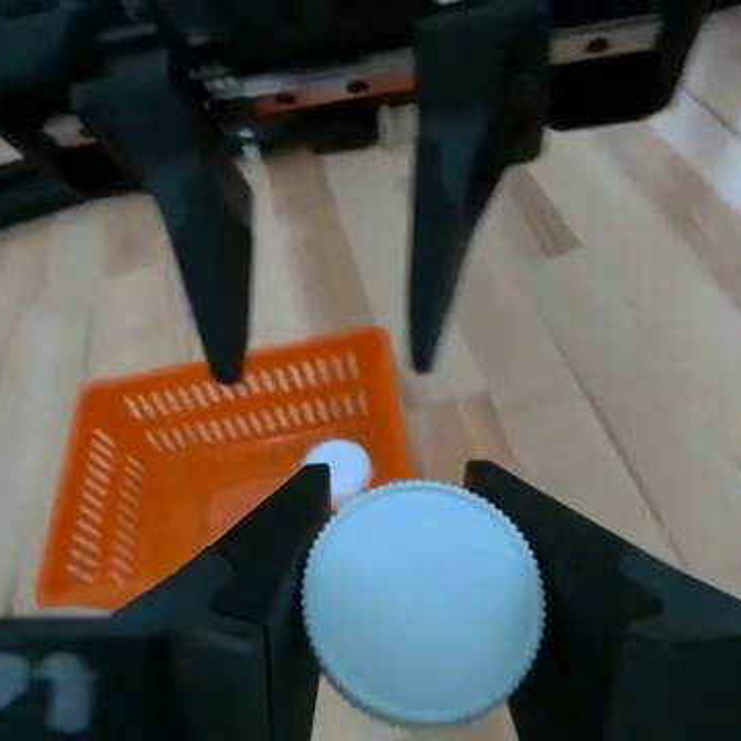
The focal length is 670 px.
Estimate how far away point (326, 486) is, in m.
0.097
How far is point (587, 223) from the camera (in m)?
0.407
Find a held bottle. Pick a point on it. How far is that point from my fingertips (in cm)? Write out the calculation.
Where the fingertips would meet: at (406, 492), depth ≈ 11.0 cm
Held bottle: at (425, 604), depth ≈ 7.0 cm
Forward = object depth - fingertip depth = 7.0 - 11.0 = -4.0 cm
Right of the fingertips ≈ -0.2 cm
Down from the fingertips ≈ 0.5 cm
Distance = √(forward² + right² + down²) = √((-4.0)² + (-0.2)² + 0.5²) = 4.0 cm
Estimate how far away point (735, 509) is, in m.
0.279
